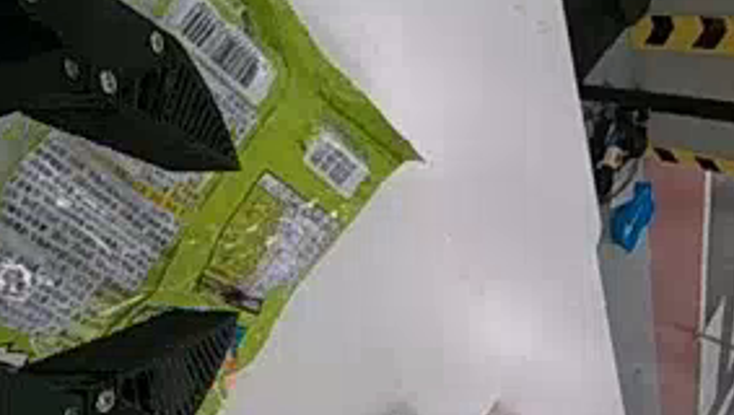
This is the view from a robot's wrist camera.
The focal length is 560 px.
Q: What's the range from the camera to the point at (553, 79)?
A: 51.5 cm
Q: In terms of distance to the camera, which is greater: the point at (590, 299) or the point at (32, 213)?
A: The point at (590, 299)
Q: How much further from the lens than the point at (255, 361) is the point at (548, 333)?
A: 38.7 cm
Q: Checking: how far is the point at (14, 343) from my camera right now?
A: 26.2 cm
Q: What distance separates the point at (302, 216) from the camera?
A: 34.9 cm
